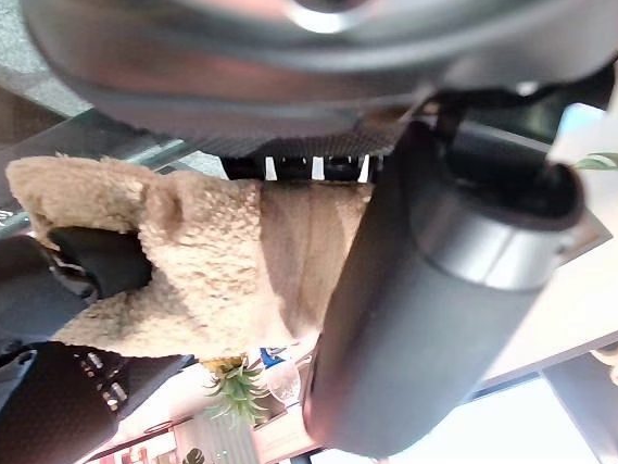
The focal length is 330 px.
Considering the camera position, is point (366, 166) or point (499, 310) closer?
point (499, 310)

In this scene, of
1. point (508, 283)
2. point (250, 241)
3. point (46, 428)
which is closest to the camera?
point (508, 283)

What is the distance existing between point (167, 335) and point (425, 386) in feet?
0.281

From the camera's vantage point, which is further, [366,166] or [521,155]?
[366,166]

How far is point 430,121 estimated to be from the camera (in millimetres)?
59

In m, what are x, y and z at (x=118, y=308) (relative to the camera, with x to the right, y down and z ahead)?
(-0.065, 0.026, 0.116)

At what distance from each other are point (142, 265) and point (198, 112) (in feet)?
0.221

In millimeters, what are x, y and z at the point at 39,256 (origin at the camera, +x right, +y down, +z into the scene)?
(-79, 7, 101)

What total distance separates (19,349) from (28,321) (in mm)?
10

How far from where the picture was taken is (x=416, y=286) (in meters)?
0.056

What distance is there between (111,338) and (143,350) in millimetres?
12

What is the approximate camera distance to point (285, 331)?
0.115 metres

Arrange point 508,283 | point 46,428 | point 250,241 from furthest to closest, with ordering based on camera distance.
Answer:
point 46,428, point 250,241, point 508,283

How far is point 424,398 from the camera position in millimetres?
69

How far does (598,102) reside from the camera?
1.94 inches

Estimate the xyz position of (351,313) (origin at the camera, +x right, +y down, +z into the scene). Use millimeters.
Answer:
(9, 18, 71)

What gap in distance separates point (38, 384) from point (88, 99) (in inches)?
5.92

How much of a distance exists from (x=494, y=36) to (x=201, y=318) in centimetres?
10.4

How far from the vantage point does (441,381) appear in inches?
2.57

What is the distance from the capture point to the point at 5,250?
9.8 centimetres

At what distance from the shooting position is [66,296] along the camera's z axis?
0.106m

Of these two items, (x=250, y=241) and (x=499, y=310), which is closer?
(x=499, y=310)

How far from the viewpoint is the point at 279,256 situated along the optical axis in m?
0.106
